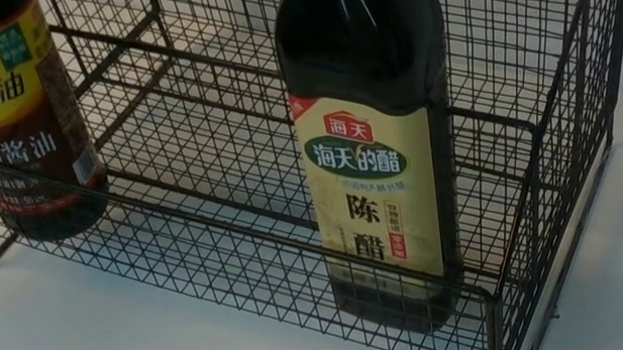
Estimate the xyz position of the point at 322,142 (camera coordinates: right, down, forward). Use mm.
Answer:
(5, -14, 406)

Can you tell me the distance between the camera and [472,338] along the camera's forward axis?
515 millimetres

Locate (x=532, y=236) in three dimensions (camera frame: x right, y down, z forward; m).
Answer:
(0.115, 0.032, 0.468)

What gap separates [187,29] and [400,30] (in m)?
0.464

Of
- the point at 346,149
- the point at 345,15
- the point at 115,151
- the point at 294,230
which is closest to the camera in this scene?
the point at 345,15

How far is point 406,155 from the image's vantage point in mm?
391

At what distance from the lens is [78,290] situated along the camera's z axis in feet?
1.982

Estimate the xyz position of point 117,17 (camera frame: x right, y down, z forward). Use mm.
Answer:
(-159, -130, 796)

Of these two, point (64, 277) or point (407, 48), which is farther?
point (64, 277)

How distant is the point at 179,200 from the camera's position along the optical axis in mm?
646

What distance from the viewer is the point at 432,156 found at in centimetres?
40.0

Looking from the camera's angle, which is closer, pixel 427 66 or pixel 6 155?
pixel 427 66

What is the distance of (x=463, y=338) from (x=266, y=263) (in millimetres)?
140

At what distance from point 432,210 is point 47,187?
24.1cm

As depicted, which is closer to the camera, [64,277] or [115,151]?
[64,277]

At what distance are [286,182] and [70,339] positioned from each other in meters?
0.174

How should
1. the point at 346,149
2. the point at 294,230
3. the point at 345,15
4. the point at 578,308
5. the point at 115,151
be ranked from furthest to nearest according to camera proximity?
the point at 115,151
the point at 294,230
the point at 578,308
the point at 346,149
the point at 345,15

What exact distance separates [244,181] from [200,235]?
0.063 metres

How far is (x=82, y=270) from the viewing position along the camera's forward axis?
61.6 centimetres

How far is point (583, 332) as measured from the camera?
0.507 metres

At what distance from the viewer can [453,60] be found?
0.693 metres

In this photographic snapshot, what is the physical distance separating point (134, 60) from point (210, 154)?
149 mm

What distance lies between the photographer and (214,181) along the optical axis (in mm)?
652
